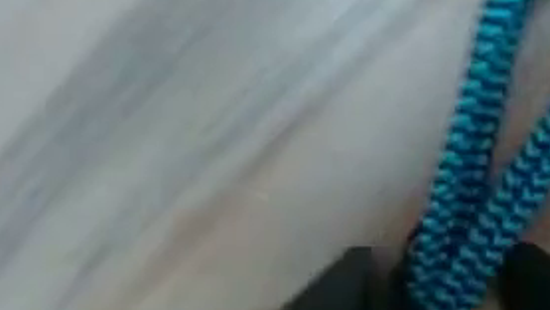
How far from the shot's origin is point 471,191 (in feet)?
0.309

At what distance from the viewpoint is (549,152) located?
0.089m

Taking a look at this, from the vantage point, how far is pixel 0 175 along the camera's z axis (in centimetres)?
12.6

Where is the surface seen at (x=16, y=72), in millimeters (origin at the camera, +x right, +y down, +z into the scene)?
(-46, -15, 125)

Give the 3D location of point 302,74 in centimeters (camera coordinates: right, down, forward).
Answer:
(0.5, -1.4, 11.0)

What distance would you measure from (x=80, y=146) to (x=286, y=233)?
0.041 metres

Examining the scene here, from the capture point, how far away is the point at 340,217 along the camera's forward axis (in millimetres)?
109

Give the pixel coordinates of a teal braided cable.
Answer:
[545,98]

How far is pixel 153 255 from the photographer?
0.119 metres

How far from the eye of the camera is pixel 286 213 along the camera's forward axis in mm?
112

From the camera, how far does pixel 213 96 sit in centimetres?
11.4

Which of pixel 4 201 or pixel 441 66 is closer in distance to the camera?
pixel 441 66

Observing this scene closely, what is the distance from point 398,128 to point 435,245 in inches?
0.86

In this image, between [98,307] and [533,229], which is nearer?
[533,229]

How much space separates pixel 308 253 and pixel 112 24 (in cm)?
5.3

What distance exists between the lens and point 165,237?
0.118 meters

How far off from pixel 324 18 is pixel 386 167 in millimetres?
27
